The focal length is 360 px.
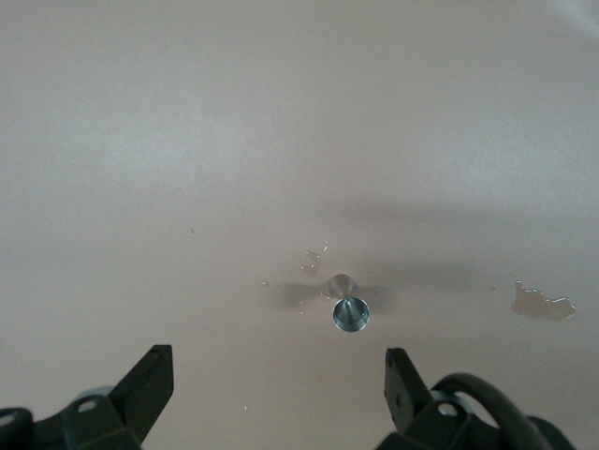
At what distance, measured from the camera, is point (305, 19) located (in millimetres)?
523

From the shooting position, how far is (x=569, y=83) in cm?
54.1

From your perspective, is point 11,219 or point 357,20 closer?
point 357,20

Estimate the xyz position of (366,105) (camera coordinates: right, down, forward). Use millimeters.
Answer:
(96, -184, 541)

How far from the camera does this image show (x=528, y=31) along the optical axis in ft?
1.738

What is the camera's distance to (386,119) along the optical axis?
54.5 cm

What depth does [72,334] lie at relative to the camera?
587 mm

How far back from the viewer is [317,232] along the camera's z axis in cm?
56.8

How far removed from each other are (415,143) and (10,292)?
2.227ft

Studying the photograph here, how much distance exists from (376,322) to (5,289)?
0.599 meters

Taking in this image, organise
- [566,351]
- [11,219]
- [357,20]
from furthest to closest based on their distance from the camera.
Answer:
[566,351], [11,219], [357,20]

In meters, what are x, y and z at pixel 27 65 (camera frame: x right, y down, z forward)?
(-0.401, -0.239, 0.526)

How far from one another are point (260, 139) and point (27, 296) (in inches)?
17.75

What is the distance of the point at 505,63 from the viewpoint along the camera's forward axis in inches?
21.09

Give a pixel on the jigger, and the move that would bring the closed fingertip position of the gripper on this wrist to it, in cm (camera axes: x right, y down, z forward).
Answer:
[351, 313], offset (7.5, 4.9, 31.3)

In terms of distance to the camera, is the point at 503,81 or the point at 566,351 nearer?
the point at 503,81

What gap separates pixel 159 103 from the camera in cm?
53.6

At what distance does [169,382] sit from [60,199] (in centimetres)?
52.6
